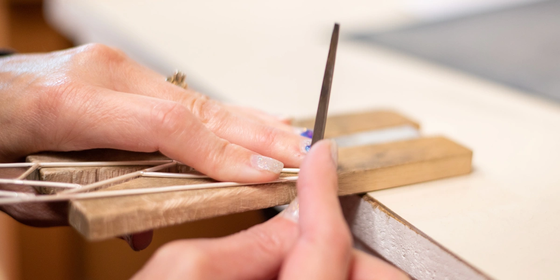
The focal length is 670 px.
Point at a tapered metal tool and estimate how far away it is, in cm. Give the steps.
Position in the image: (325, 88)
Opposite edges: (312, 144), (337, 23)
Size in pixels = √((337 - 312)² + (144 - 23)²) = 124 px
Real size ≈ 4.7 cm
Distance from the camera = focal length · real size / size in pixels = 670 · 4.7 / 124 = 25.4 cm
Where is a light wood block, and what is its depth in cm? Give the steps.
Position in the image: (246, 199)
Opposite edges: (47, 192), (471, 151)
Size in pixels = √((471 - 47)² + (192 - 151)²) = 426 px
Real size ≈ 16.3 cm
Distance from the camera = focal length · real size / size in pixels = 670 · 16.3 / 426 = 25.6 cm
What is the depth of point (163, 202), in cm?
23.2
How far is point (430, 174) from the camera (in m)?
0.28
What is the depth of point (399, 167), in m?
0.28
